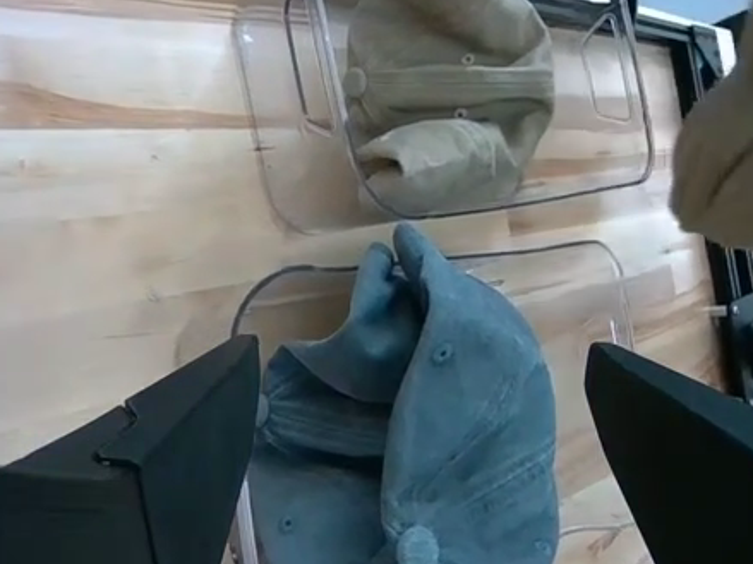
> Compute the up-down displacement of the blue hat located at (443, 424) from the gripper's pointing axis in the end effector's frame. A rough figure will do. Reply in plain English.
72 millimetres down.
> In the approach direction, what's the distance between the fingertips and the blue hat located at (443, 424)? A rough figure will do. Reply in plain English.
About 85 millimetres.
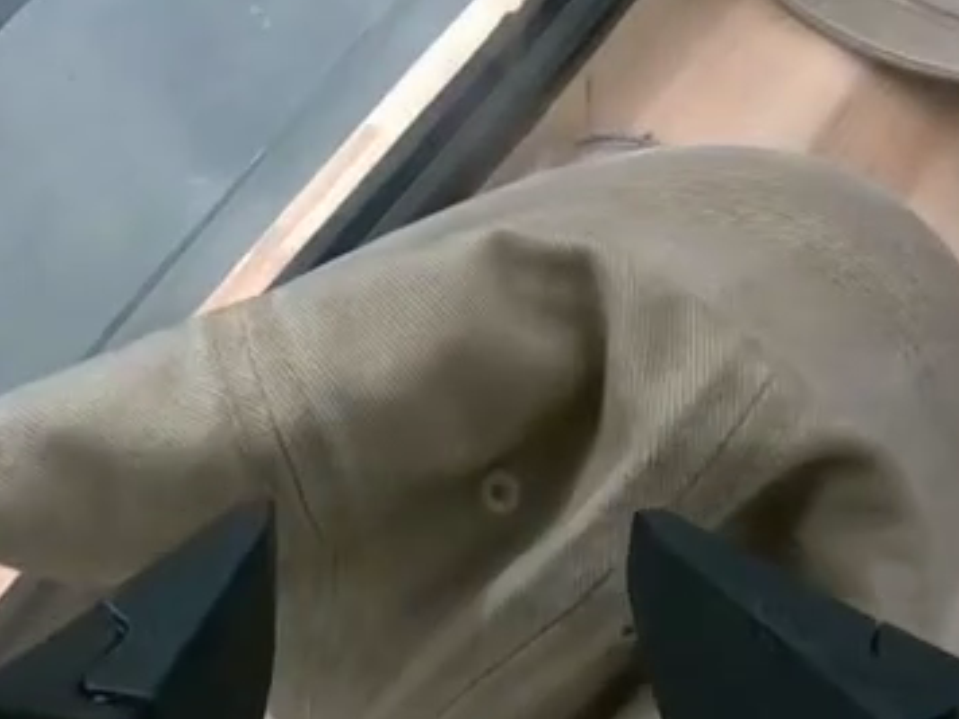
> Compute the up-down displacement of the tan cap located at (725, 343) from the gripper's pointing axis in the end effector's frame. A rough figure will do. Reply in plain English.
22 millimetres up.
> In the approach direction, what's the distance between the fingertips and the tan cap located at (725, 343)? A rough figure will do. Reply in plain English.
About 18 millimetres.
